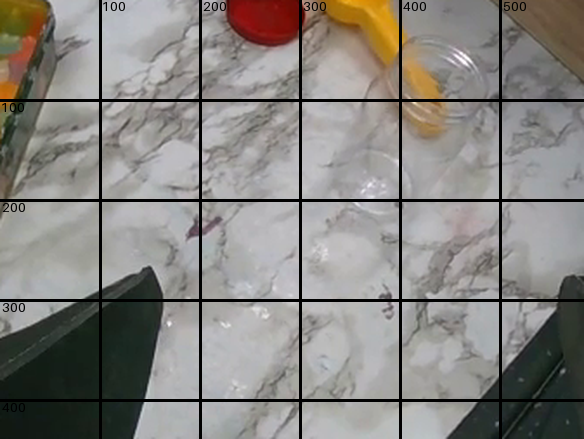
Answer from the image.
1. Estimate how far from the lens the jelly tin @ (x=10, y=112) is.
16.2 inches
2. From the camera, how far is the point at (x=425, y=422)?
16.9 inches
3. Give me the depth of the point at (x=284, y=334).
17.3 inches
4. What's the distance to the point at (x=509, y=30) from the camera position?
25.2 inches
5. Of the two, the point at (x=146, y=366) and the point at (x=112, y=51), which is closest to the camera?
the point at (x=146, y=366)
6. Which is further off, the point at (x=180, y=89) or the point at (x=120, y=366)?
the point at (x=180, y=89)
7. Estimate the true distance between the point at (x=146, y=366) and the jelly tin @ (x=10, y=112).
12.1 inches
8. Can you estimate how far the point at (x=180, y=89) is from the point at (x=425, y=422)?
11.5 inches
